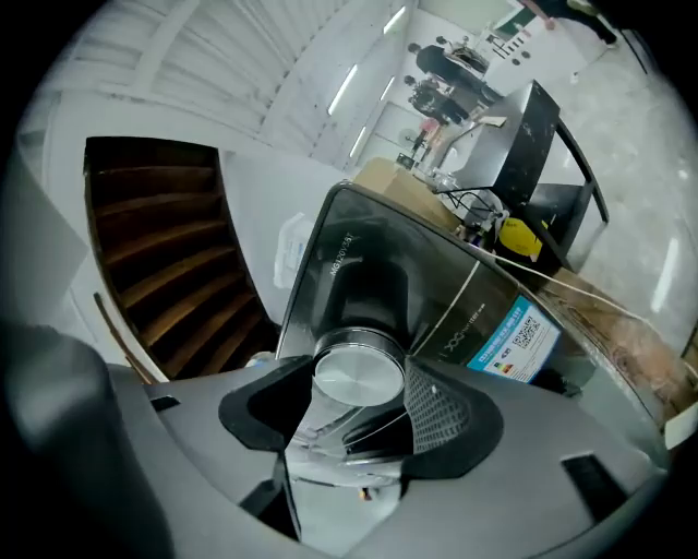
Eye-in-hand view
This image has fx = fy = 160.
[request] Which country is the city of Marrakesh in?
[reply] Morocco
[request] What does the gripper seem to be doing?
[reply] Gripping or turning a round knob on an appliance
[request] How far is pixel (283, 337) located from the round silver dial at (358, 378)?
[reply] 6.9 cm
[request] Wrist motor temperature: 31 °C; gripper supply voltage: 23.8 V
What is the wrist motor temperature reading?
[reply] 31 °C
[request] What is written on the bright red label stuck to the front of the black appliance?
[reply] The label is blue and white, not red; it has a QR code.
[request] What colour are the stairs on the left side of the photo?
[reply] Dark brown
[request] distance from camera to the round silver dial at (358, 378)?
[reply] 9.3 cm
